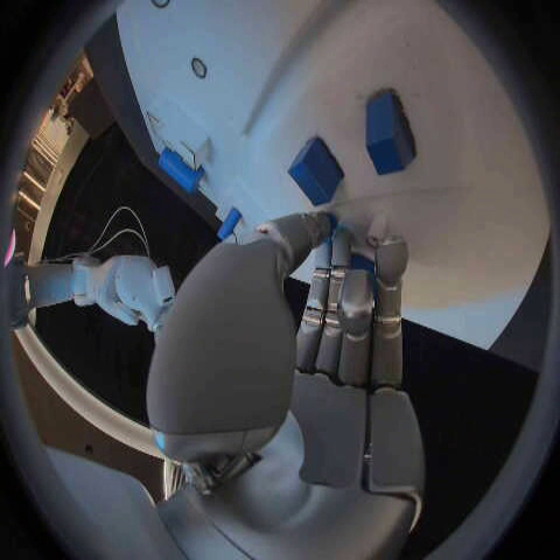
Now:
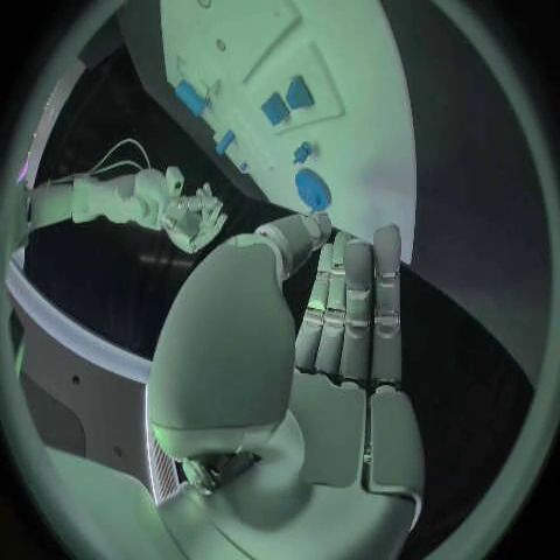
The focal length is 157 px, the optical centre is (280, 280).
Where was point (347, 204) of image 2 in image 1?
[416, 300]
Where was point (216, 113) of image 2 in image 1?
[214, 185]
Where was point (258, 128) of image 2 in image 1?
[274, 204]
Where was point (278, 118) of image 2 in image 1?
[326, 191]
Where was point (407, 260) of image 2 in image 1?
[485, 346]
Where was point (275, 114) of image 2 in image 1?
[322, 184]
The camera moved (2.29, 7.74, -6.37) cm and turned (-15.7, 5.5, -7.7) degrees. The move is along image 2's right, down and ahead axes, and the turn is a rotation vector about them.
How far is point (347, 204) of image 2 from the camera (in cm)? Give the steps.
In image 1: (416, 300)
Lens distortion: too large to triangulate
Depth by eye ~ 18.7 cm
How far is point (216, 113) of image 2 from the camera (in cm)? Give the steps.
In image 1: (214, 185)
Lens distortion: too large to triangulate
Depth by eye ~ 21.8 cm
